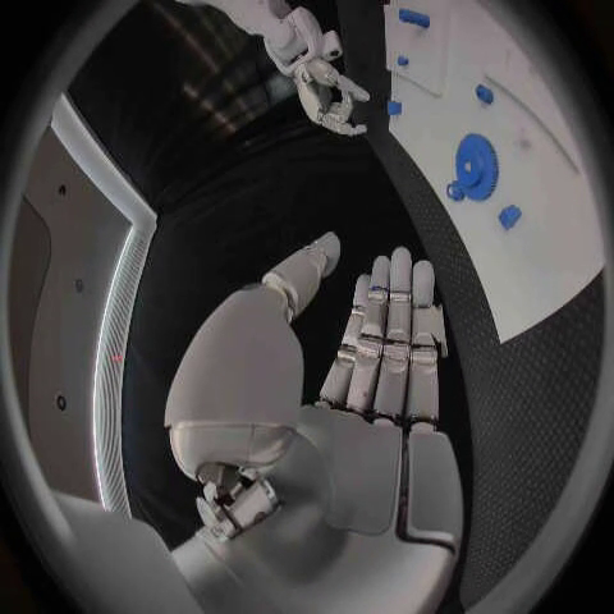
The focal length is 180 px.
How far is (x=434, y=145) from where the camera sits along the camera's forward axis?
0.178 meters

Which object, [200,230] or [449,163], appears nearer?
[449,163]

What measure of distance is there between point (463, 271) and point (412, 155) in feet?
0.637

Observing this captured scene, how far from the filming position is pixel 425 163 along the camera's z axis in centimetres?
21.6

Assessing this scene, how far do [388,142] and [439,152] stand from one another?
0.650ft

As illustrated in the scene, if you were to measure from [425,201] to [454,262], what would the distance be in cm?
11.1

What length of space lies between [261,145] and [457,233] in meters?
1.491

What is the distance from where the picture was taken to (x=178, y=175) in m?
1.037

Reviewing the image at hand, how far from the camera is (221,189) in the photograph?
1.089m

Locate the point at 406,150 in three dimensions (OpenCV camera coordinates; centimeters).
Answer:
(19.0, -25.0, 26.0)

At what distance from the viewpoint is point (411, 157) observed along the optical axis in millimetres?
256

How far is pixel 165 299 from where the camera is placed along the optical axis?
813 millimetres

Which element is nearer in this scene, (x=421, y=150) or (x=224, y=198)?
(x=421, y=150)

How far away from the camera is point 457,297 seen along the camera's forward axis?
0.733ft

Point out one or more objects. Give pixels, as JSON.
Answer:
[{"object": "black table", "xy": [512, 385]}]

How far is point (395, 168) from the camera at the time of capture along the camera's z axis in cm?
32.8

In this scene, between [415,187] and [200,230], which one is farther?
[200,230]

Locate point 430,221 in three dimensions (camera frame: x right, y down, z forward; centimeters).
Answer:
(21.9, -12.5, 25.8)
